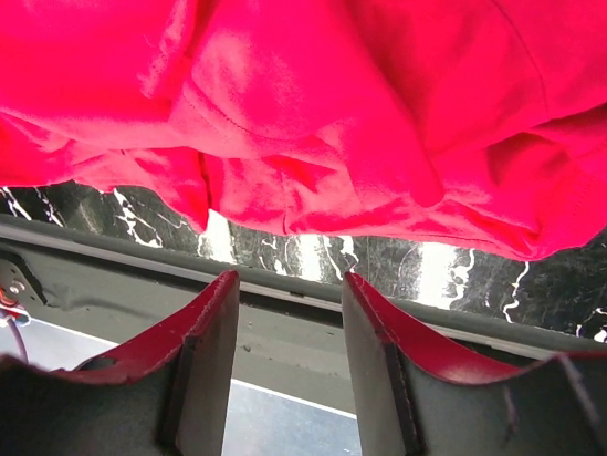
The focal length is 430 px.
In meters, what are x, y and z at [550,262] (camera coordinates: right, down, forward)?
(0.125, 0.018, 0.220)

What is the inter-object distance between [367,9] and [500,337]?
0.212 m

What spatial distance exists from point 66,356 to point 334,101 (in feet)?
1.775

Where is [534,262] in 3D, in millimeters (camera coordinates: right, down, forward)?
(119, 18, 223)

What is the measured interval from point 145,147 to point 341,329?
0.605ft

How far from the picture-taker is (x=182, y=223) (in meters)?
0.293

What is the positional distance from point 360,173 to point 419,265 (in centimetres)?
11.1

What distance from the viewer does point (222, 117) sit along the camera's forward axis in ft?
0.512

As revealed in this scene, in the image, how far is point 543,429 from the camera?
38 millimetres

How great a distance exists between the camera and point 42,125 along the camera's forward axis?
0.692ft

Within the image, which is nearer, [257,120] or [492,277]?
[257,120]

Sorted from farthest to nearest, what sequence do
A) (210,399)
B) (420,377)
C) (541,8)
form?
1. (541,8)
2. (210,399)
3. (420,377)

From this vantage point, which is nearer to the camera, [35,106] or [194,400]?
[194,400]

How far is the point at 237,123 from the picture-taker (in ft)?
0.508

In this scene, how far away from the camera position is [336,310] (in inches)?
12.02

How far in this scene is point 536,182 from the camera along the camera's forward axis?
0.572 feet

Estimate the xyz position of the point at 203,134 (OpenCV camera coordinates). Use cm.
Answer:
(-3.8, -3.5, 16.3)

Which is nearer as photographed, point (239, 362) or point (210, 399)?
point (210, 399)

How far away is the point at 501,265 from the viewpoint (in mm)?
231

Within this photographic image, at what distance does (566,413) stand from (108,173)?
0.265 metres

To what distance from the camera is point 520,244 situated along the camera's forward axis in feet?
0.667

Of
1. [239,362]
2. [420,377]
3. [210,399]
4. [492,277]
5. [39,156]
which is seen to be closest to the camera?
[420,377]

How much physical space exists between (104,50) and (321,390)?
11.98 inches
